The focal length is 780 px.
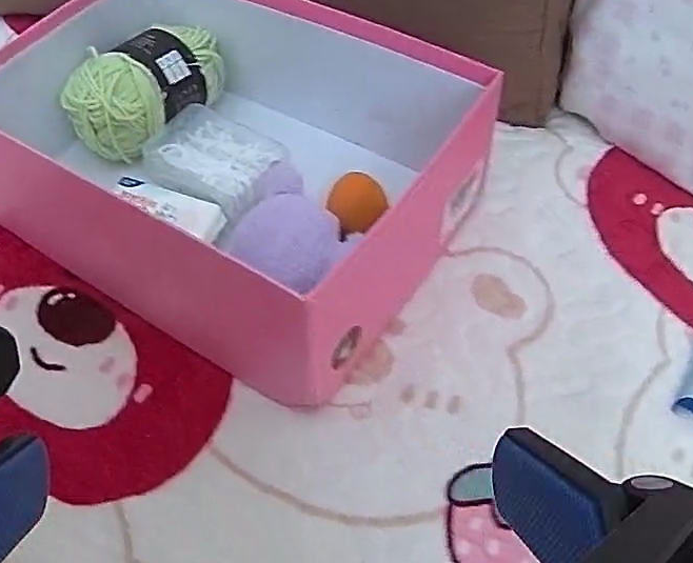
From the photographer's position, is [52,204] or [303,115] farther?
[303,115]

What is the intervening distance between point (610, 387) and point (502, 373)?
65mm

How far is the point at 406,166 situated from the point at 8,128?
27.5 centimetres

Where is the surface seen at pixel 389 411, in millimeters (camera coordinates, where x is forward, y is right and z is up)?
(425, 24, -71)

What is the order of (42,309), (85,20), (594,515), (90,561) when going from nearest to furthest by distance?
(594,515), (90,561), (42,309), (85,20)

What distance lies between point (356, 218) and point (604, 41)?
220mm

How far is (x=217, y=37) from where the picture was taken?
0.553 meters

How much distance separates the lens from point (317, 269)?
1.457ft

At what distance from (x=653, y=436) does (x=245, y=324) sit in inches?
9.25

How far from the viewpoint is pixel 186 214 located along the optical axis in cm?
48.4

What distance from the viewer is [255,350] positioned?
1.303 feet

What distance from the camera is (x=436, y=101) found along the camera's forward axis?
483 millimetres

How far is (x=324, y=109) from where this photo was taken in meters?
0.548

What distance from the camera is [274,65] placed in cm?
54.2

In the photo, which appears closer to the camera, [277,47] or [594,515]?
[594,515]

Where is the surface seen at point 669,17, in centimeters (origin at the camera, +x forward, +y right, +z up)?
(47.0, 21.8, 17.3)

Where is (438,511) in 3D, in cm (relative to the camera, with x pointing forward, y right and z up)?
(38.5, 4.8, -11.6)

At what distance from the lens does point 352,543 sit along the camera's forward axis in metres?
0.372

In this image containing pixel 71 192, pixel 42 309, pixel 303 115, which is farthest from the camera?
pixel 303 115

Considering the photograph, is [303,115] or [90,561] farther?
[303,115]

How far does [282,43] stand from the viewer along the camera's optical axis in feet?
1.717

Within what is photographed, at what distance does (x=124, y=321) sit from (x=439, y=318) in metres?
0.188

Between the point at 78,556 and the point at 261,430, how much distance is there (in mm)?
118
